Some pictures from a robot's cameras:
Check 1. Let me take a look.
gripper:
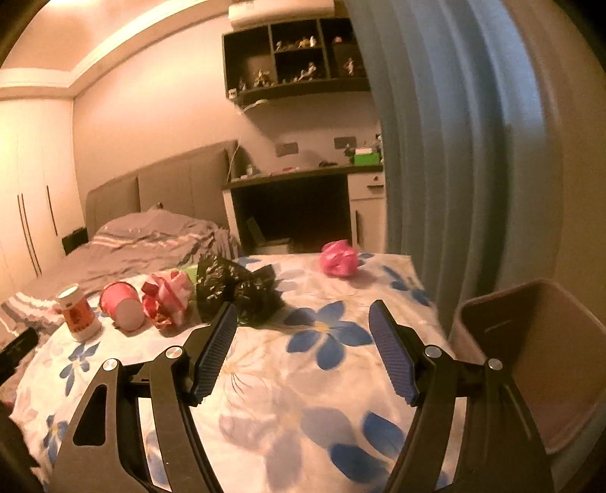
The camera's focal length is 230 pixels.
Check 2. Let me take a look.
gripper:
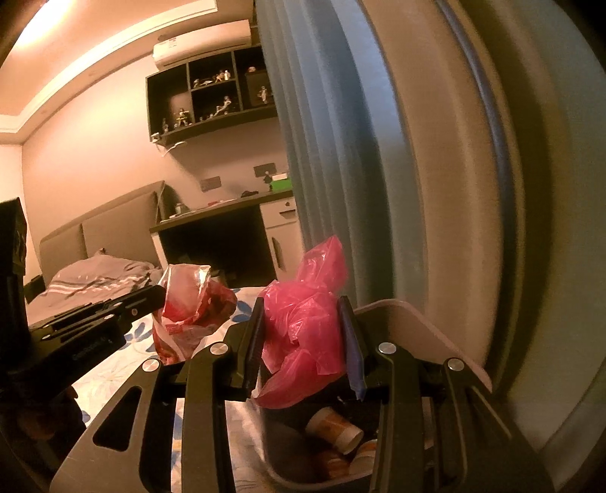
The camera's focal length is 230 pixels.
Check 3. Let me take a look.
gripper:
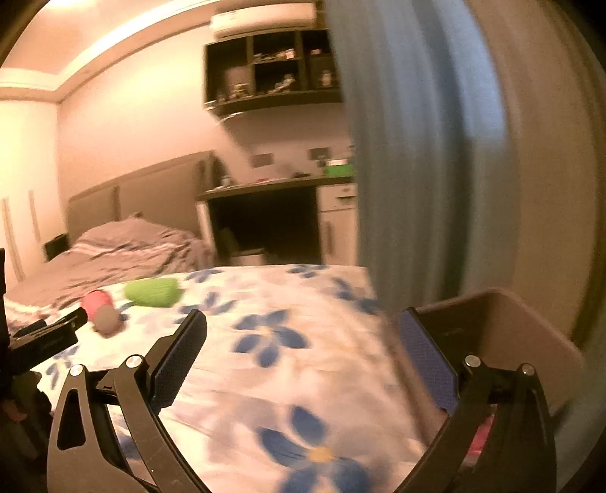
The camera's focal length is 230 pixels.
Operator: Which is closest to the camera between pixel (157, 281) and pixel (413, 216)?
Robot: pixel (157, 281)
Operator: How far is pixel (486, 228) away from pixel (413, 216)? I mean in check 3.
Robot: about 0.27 m
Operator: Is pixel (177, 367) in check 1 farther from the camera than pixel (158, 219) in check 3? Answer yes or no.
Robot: no
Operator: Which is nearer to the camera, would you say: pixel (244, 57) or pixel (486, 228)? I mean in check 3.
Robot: pixel (486, 228)
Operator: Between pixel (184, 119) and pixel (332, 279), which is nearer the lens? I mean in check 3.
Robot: pixel (332, 279)
